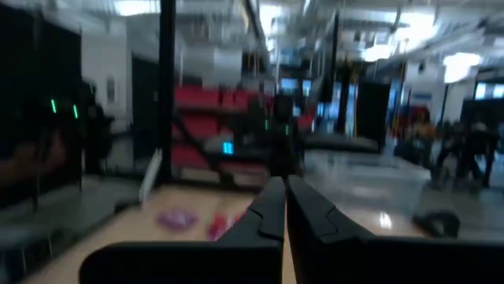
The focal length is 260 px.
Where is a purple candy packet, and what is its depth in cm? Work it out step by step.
Location: (176, 219)
Edges: (157, 219), (196, 219)
Span in pixels = 196 - 157 = 39 px
Physical span: about 8.6 cm
Distance from the camera = focal length * physical span / span in pixels = 260 * 8.6 / 39 = 57.3 cm
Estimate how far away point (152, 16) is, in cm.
338.5
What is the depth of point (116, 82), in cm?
331.8
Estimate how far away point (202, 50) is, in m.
4.657
